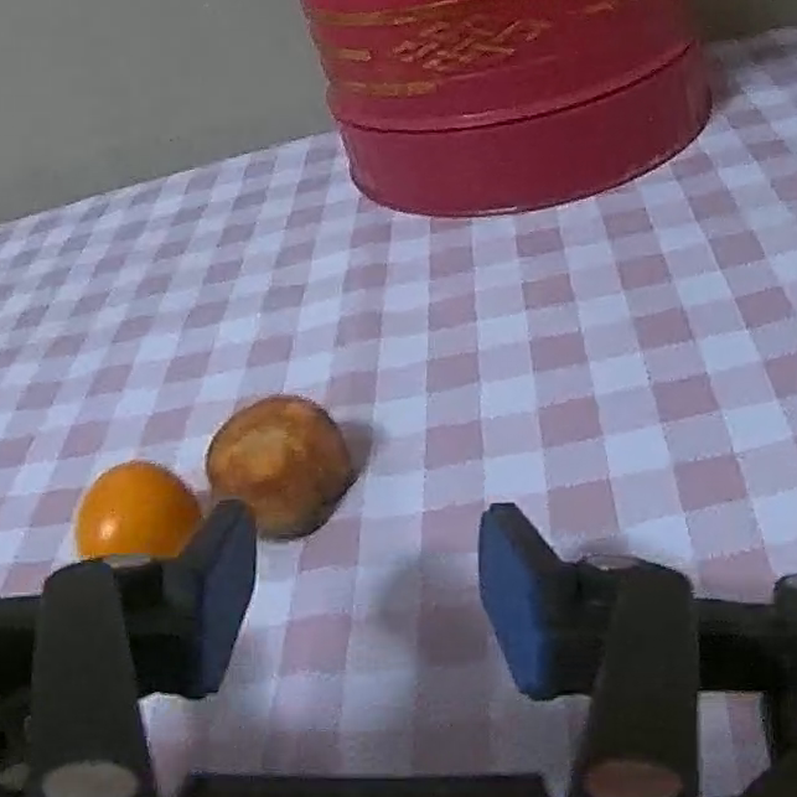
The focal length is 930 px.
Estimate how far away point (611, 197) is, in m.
0.31
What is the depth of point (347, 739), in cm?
16.5
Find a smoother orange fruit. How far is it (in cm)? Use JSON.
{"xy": [136, 505], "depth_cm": 20.6}
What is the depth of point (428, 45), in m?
0.30
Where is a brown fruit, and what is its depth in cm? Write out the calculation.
Pixel: (280, 455)
Edge pixels: (230, 417), (332, 508)
Apparent size = sqrt((332 - 230)^2 + (508 - 417)^2) = 137 px
Real size ≈ 3.3 cm
Depth = focal length * real size / apparent size = 930 * 3.3 / 137 = 22.4 cm
